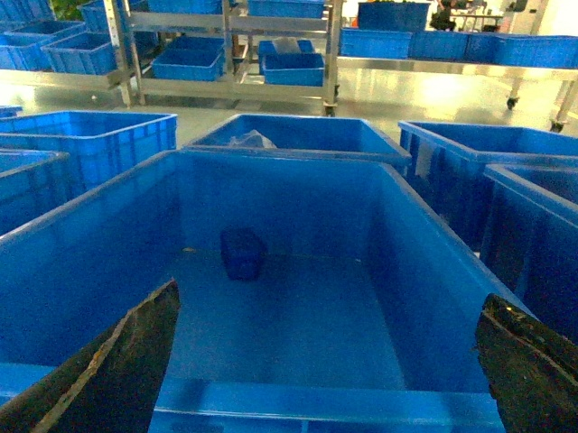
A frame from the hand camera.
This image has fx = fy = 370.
What depth would a depth sensor at the camera report for the spot at pixel <190, 263>?

Depth: 52.8 cm.

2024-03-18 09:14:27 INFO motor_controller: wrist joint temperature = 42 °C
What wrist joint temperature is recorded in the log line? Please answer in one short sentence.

The recorded wrist joint temperature is 42 °C.

Say the depth of the large blue plastic crate at pixel <424, 244>.

The depth is 31.3 cm.

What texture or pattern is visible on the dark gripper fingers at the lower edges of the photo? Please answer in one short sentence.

The gripper fingers have a ridged, grooved texture.

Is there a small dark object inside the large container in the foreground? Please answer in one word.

Yes

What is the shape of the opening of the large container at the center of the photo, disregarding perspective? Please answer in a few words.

Roughly rectangular

